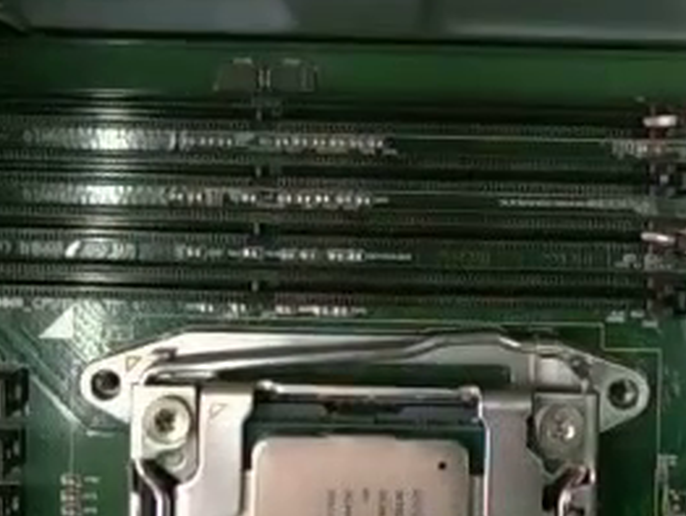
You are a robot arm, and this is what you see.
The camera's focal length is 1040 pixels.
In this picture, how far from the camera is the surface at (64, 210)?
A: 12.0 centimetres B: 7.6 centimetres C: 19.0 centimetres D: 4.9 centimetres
C
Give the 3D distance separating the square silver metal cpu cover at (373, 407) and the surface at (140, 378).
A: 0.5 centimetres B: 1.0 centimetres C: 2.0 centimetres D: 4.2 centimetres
D
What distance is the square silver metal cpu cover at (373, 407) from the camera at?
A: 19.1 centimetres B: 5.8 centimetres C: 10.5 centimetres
A
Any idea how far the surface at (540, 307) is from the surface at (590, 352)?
1.2 centimetres.
